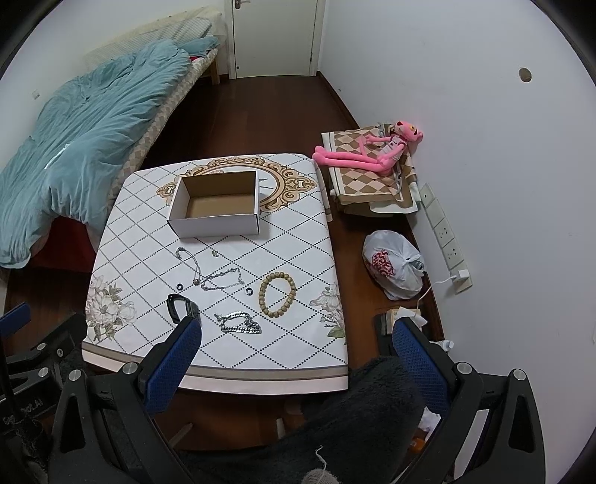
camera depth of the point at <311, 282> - 42.9 cm.
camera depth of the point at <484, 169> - 48.0 cm.
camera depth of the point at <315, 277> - 43.5 cm.
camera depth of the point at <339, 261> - 95.7 cm.
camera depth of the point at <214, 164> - 56.6 cm.
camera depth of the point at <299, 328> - 38.7 cm.
